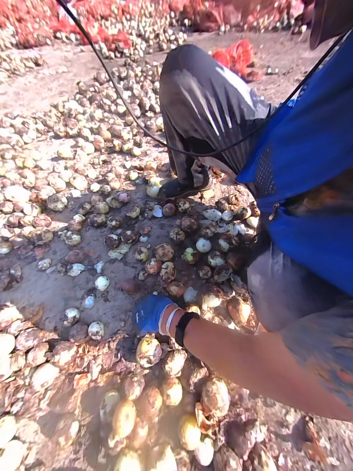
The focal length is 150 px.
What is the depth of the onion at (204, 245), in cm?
60.0
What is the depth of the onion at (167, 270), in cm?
54.4
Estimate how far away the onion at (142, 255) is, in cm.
59.1
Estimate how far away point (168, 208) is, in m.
0.663
